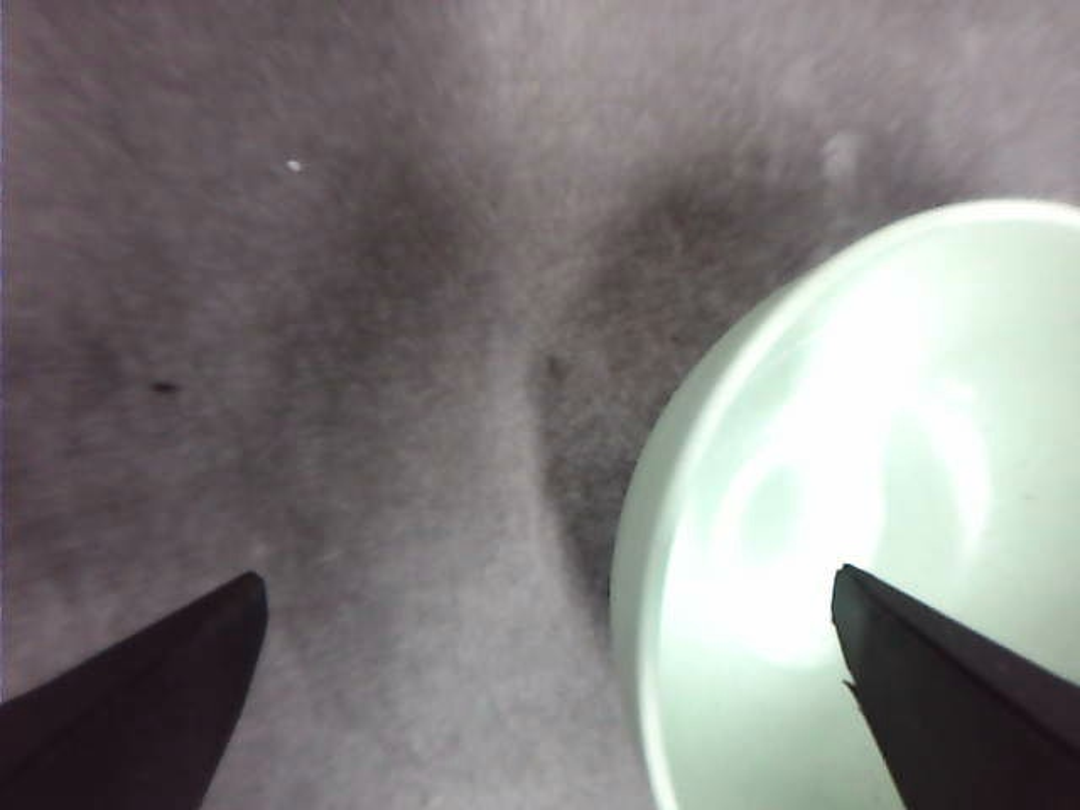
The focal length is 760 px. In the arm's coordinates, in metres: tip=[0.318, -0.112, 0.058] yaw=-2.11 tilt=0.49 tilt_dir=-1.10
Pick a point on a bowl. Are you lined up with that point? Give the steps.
Bowl: pixel (880, 422)
Spot straight below the gripper: (509, 557)
Gap right in the picture: about 0.082 m
Gap up in the picture: about 0.028 m
Picture right, in the arm's axes = (cos(yaw), sin(yaw)) = (cos(-2.11), sin(-2.11)) = (-0.513, -0.858)
Picture up, in the arm's axes = (-sin(yaw), cos(yaw)) = (0.858, -0.513)
Move = gap right * picture right + gap up * picture up = 0.082 * (-0.513, -0.858) + 0.028 * (0.858, -0.513) = (-0.018, -0.085) m
Target = tip + move = (0.318, -0.112) + (-0.018, -0.085) = (0.300, -0.197) m
Distance to move = sqrt((-0.018)^2 + (-0.085)^2) = 0.087 m
Lined up (within 0.02 m)? 0.087 >= 0.02, so no
